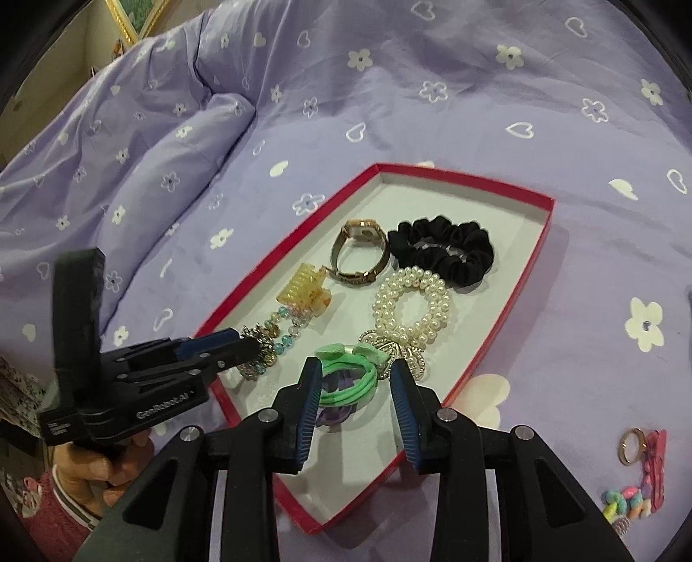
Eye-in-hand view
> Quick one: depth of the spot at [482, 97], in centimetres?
Depth: 26.1 cm.
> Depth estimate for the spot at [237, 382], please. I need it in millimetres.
It's about 209 mm away.
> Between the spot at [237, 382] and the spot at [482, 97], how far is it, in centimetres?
Around 45.7 cm.
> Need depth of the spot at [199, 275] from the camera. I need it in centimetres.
32.3 cm or so.
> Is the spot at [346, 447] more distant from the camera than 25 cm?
no
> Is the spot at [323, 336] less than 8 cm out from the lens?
no
